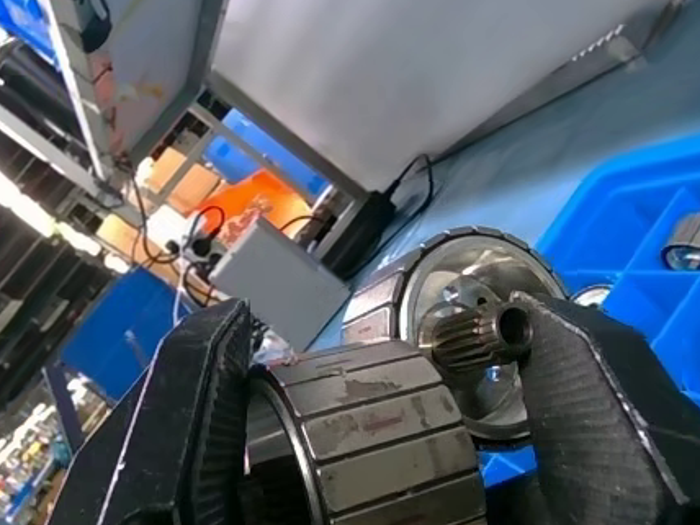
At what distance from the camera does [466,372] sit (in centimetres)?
10.8

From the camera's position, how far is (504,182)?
0.692 metres

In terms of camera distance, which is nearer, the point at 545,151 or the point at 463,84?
the point at 545,151

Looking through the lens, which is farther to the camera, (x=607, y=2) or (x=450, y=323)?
(x=607, y=2)

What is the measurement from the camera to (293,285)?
0.912m

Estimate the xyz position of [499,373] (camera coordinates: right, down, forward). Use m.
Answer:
(0.025, 0.019, 0.112)

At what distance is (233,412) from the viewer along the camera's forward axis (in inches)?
3.29

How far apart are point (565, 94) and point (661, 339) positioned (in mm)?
526

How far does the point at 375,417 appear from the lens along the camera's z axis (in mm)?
89

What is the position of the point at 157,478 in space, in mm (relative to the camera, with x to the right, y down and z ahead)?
(-19, 21, 61)

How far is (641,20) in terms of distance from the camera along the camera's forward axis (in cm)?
61.5

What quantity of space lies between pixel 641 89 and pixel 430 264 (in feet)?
1.727

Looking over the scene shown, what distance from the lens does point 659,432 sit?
67mm

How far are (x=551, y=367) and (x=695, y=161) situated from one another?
28.2cm

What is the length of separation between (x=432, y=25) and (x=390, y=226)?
1.058 feet

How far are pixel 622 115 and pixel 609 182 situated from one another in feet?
0.705

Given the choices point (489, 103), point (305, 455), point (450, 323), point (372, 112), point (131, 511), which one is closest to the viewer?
point (131, 511)

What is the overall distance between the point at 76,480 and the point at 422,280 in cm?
6.8

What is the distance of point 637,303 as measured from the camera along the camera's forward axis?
0.313m

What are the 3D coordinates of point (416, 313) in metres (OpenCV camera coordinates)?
(0.012, 0.009, 0.116)

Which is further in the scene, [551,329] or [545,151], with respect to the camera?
[545,151]

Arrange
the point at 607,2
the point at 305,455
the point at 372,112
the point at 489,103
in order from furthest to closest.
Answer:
the point at 372,112, the point at 489,103, the point at 607,2, the point at 305,455

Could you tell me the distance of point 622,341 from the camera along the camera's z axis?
0.264 ft
